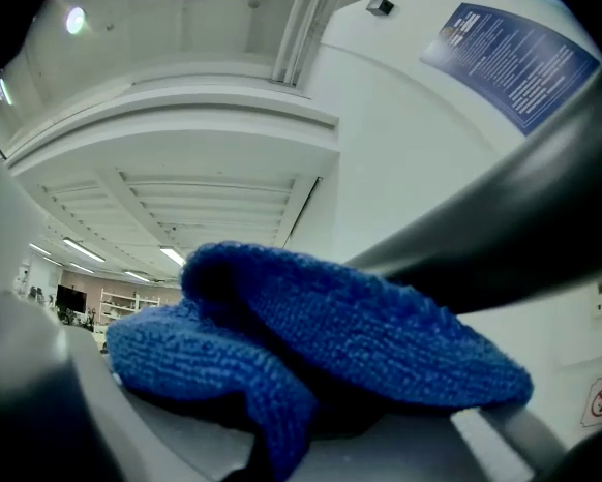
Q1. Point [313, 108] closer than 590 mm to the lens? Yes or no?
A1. no

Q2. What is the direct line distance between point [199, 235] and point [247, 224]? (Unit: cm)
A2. 83.9 cm

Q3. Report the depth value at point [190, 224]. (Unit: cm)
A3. 188.7 cm

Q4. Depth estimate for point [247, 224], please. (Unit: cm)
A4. 204.0 cm

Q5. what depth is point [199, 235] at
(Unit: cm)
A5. 213.9 cm

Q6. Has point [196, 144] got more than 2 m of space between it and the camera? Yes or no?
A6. no

